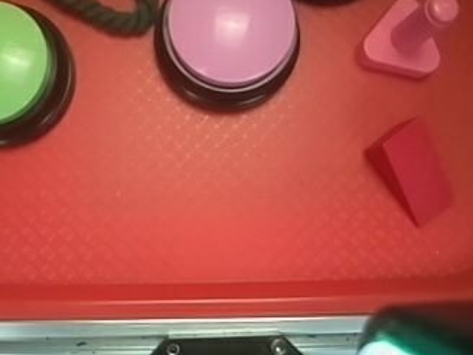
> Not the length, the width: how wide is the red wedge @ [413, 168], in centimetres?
3.6 centimetres
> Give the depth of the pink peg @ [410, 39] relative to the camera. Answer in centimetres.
26.6 centimetres
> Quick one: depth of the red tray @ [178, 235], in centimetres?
28.4 centimetres
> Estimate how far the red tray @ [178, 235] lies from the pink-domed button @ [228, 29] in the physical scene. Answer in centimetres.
11.9 centimetres
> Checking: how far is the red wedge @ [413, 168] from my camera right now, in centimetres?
27.8 centimetres
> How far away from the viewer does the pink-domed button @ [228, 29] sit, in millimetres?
253 millimetres
